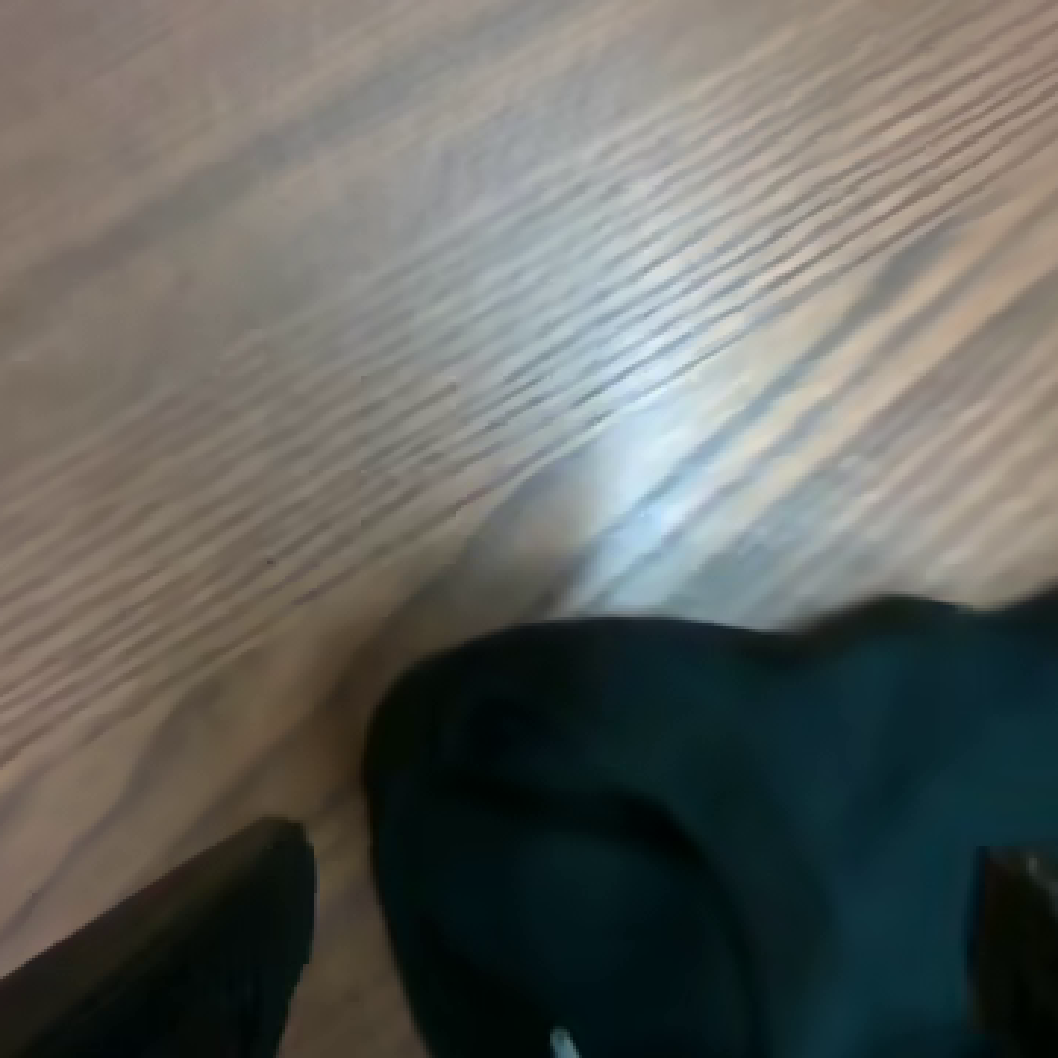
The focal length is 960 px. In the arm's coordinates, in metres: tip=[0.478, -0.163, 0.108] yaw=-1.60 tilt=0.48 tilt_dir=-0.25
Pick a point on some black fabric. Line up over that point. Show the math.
Black fabric: at (692, 806)
Going straight down, the gripper lands at: (590, 708)
Gap right in the image ≈ 0.020 m
Gap up in the image ≈ -0.019 m
Image right, in the arm's axes = (cos(yaw), sin(yaw)) = (cos(-1.60), sin(-1.60)) = (-0.029, -1.000)
Image up, in the arm's axes = (-sin(yaw), cos(yaw)) = (1.000, -0.029)
Move = gap right × image right + gap up × image up = 0.020 × (-0.029, -1.000) + (-0.019) × (1.000, -0.029) = (-0.020, -0.019) m
New position = tip + move = (0.478, -0.163) + (-0.020, -0.019) = (0.458, -0.182) m
Length of the move = √((-0.020)² + (-0.019)²) = 0.028 m
Lined up already (within 0.02 m)? 0.028 ≥ 0.02, so no
